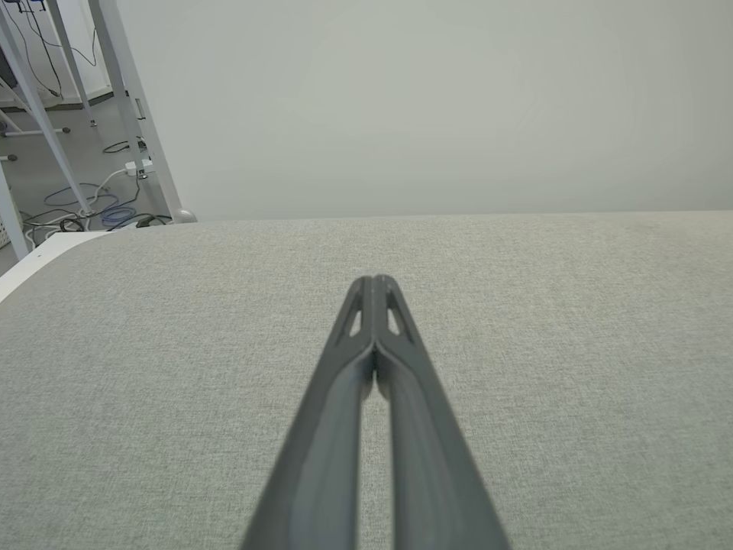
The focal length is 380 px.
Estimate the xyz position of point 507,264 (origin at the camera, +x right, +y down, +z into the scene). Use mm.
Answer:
(137, -10, 365)

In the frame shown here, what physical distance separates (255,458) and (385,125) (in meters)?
0.537

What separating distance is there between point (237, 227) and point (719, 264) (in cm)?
52.6

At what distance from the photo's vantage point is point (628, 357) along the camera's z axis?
27.2cm

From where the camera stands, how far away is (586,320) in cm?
30.3

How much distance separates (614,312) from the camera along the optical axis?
0.310 meters

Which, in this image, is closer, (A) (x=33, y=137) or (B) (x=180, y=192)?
(B) (x=180, y=192)

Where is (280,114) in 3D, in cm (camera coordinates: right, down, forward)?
(-14.3, -26.7, 60.9)

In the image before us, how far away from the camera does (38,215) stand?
1.262 m

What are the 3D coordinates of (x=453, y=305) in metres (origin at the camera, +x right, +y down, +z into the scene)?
(0.074, 0.026, 0.317)

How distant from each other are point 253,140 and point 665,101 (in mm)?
668

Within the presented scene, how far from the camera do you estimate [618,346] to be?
28.1cm

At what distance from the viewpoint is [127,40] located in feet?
1.797

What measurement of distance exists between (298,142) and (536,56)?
39.2cm

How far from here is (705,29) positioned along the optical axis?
1.625ft

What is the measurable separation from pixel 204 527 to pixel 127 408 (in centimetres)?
10.2

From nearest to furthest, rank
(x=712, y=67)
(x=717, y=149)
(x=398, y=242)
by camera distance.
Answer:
(x=398, y=242)
(x=712, y=67)
(x=717, y=149)

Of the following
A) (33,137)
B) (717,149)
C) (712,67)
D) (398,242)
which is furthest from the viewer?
(33,137)

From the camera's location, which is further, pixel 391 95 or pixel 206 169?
pixel 206 169

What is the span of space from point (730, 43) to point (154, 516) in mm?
848

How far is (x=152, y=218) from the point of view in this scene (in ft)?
3.733

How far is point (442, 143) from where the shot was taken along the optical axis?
625 millimetres

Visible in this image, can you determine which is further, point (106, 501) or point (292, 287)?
point (292, 287)
